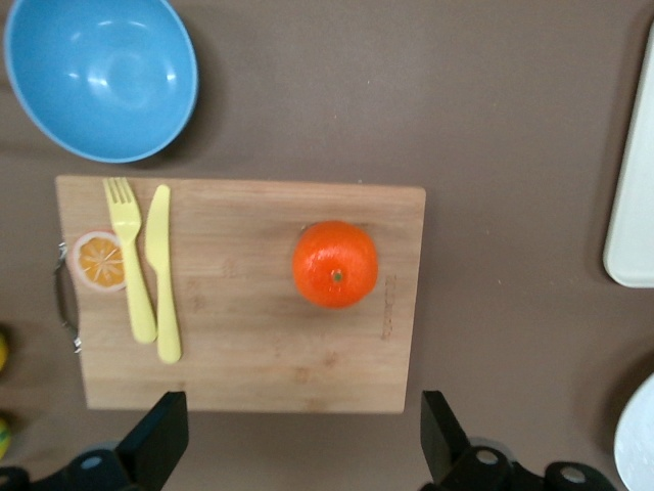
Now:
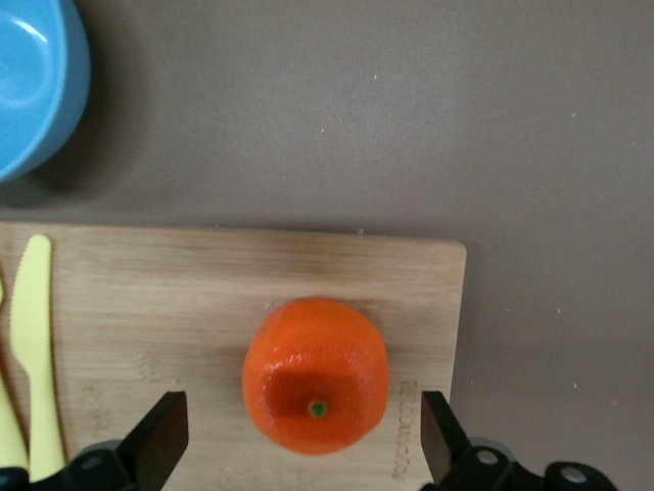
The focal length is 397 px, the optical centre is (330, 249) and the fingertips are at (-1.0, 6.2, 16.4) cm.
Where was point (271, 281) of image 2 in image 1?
[305, 212]
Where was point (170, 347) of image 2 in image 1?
[242, 255]
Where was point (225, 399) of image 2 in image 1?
[275, 288]
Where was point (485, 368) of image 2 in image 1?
[440, 269]
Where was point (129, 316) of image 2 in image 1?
[216, 236]
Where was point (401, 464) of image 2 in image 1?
[386, 330]
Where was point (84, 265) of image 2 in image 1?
[189, 204]
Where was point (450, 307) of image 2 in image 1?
[416, 228]
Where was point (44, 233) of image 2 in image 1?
[166, 184]
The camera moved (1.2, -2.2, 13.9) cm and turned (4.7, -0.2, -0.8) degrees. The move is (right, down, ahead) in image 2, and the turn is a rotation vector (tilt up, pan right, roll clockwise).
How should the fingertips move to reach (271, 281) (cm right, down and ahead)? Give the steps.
Same point in image 1: (305, 212)
Lens distortion: small
Corrected for the turn = (305, 212) rotated by (-4.7, 0.2, 0.8) degrees = (307, 244)
Shift in y = 244 - 281 = -37 px
Pixels from centre = 244 - 249 = -5 px
Depth = (focal length * move down - pixels from centre * move ahead) / shift = (397 * (-2.2) - (-5) * 13.9) / (-37) = (-873.4 - (-69.5)) / (-37) = -803.9 / (-37) = 21.7 cm
Right of the camera = (x - centre x) * depth / focal length = (271 - 330) * 21.7 / 397 = -3.2 cm
Down from the camera = (y - centre y) * depth / focal length = (281 - 249) * 21.7 / 397 = 1.7 cm
From the fingertips = (right, down, depth) - fingertips = (-3.2, 1.7, 21.7) - (-1.0, 6.2, 16.4) = (-2.2, -4.5, 5.3) cm
Between the fingers? no
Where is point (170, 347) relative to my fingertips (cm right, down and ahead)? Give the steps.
Same point in image 1: (242, 255)
Lens distortion: small
Corrected for the turn = (242, 255) rotated by (-4.7, 0.2, 0.8) degrees = (243, 286)
Shift in x = 243 - 170 = 73 px
Pixels from centre = 243 - 330 = -87 px
Depth = (focal length * move right - pixels from centre * move ahead) / shift = (397 * 1.2 - (-87) * 13.9) / 73 = (476.4 - (-1209.3)) / 73 = 1685.7 / 73 = 23.1 cm
Right of the camera = (x - centre x) * depth / focal length = (170 - 330) * 23.1 / 397 = -9.3 cm
Down from the camera = (y - centre y) * depth / focal length = (347 - 249) * 23.1 / 397 = 5.7 cm
From the fingertips = (right, down, depth) - fingertips = (-9.3, 5.7, 23.1) - (-1.0, 6.2, 16.4) = (-8.3, -0.5, 6.7) cm
Between the fingers? no
